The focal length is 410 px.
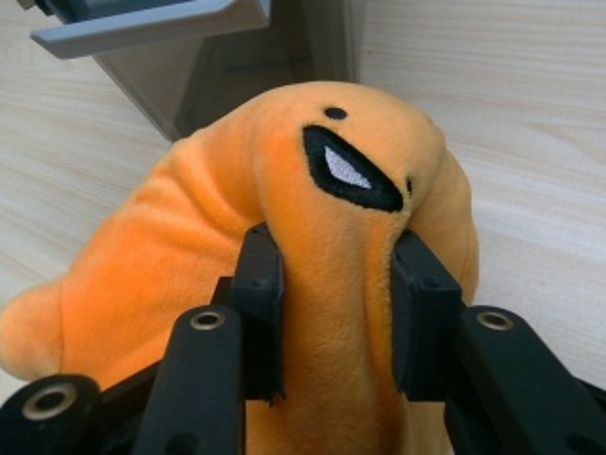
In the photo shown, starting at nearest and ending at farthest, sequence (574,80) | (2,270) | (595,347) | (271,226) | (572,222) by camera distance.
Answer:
(271,226), (595,347), (572,222), (574,80), (2,270)

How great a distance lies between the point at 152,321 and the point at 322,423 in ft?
0.184

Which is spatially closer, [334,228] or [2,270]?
[334,228]

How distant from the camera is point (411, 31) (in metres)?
0.277

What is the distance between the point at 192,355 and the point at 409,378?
0.134 feet

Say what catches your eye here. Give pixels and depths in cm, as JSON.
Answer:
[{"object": "soft toy", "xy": [324, 277], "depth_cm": 8.2}]

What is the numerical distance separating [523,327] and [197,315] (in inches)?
2.11

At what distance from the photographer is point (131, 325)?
0.116 metres

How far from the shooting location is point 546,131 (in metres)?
0.212

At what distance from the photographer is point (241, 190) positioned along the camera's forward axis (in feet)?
0.338

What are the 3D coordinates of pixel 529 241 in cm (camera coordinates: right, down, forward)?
(10.0, 0.6, 18.5)

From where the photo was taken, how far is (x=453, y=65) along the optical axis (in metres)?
0.251

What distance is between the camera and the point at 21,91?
0.357 metres

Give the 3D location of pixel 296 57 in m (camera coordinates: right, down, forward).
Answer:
(-0.003, -0.078, 0.189)

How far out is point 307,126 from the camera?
8.8 cm

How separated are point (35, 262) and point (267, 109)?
22.0cm

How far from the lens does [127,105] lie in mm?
305

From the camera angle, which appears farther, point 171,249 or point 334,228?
point 171,249
